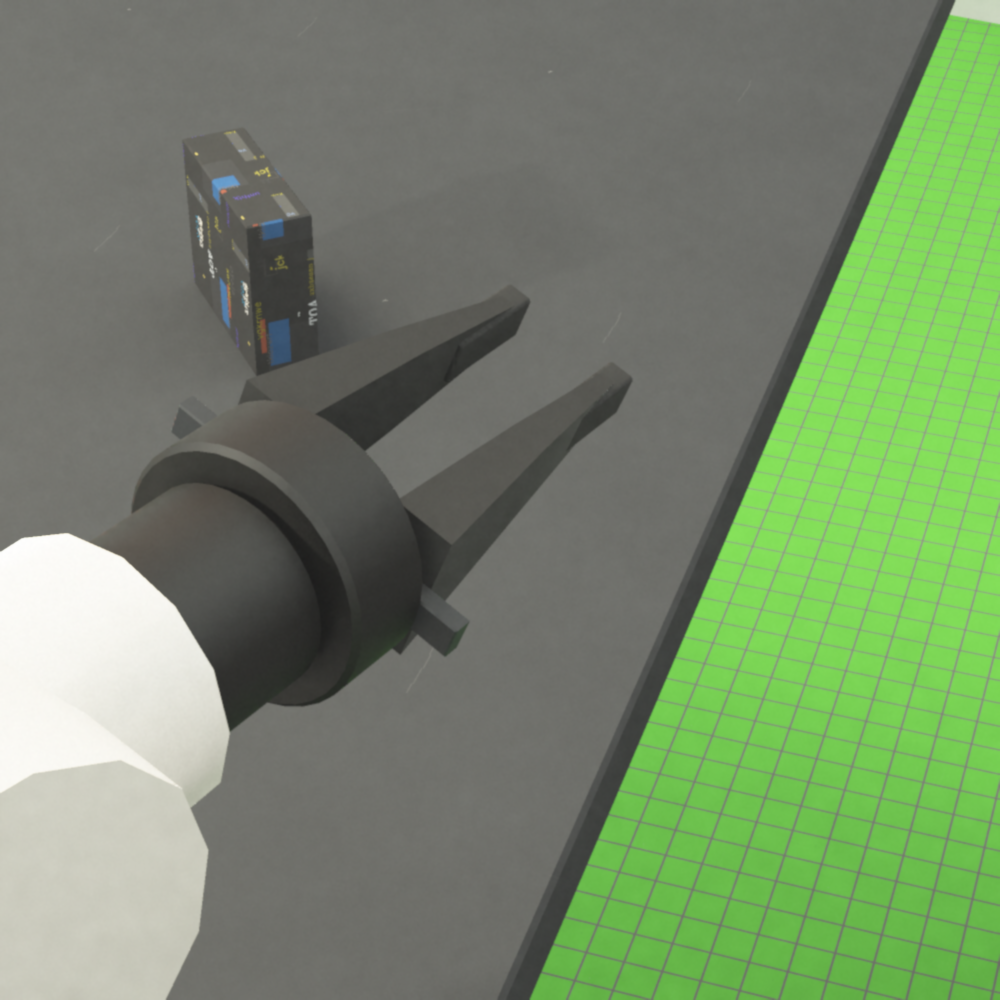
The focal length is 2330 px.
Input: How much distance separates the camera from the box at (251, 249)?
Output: 37.3 inches
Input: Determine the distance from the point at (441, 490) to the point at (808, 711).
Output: 62.6 inches
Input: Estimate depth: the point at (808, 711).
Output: 83.7 inches
